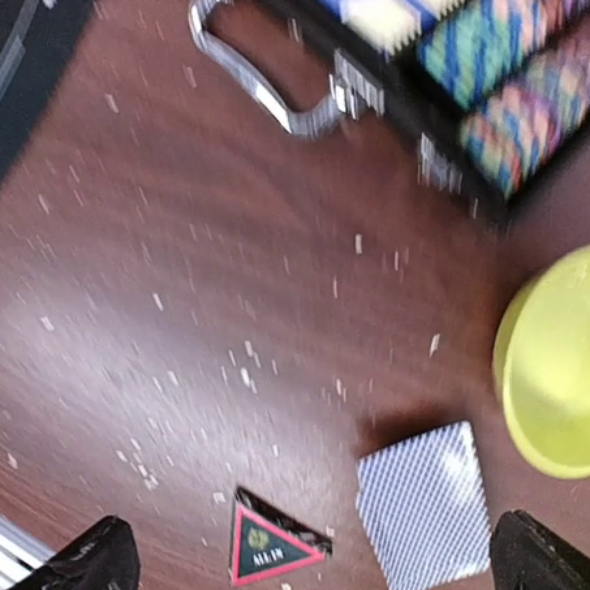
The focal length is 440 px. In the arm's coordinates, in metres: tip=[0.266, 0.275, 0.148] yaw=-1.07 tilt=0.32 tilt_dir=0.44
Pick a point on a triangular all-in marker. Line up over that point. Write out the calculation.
Triangular all-in marker: pixel (270, 550)
Going straight down, the gripper lands at: (308, 390)
Offset right in the picture ≈ -0.025 m
Offset up in the picture ≈ -0.097 m
Picture right, in the arm's axes = (cos(yaw), sin(yaw)) = (cos(-1.07), sin(-1.07)) = (0.480, -0.877)
Picture up, in the arm's axes = (-sin(yaw), cos(yaw)) = (0.877, 0.480)
Move = offset right × picture right + offset up × picture up = -0.025 × (0.480, -0.877) + (-0.097) × (0.877, 0.480) = (-0.097, -0.025) m
Target = tip + move = (0.266, 0.275) + (-0.097, -0.025) = (0.169, 0.250) m
Distance to move = √((-0.097)² + (-0.025)²) = 0.100 m
Lined up to begin with (within 0.02 m)? 0.100 ≥ 0.02, so no
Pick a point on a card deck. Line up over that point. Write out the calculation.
Card deck: pixel (426, 511)
Going straight down, the gripper lands at: (308, 390)
Offset right in the picture ≈ 0.062 m
Offset up in the picture ≈ -0.066 m
Picture right, in the arm's axes = (cos(yaw), sin(yaw)) = (cos(-1.07), sin(-1.07)) = (0.480, -0.877)
Picture up, in the arm's axes = (-sin(yaw), cos(yaw)) = (0.877, 0.480)
Move = offset right × picture right + offset up × picture up = 0.062 × (0.480, -0.877) + (-0.066) × (0.877, 0.480) = (-0.028, -0.086) m
Target = tip + move = (0.266, 0.275) + (-0.028, -0.086) = (0.238, 0.189) m
Distance to move = √((-0.028)² + (-0.086)²) = 0.090 m
Lined up to begin with (within 0.02 m)? 0.090 ≥ 0.02, so no
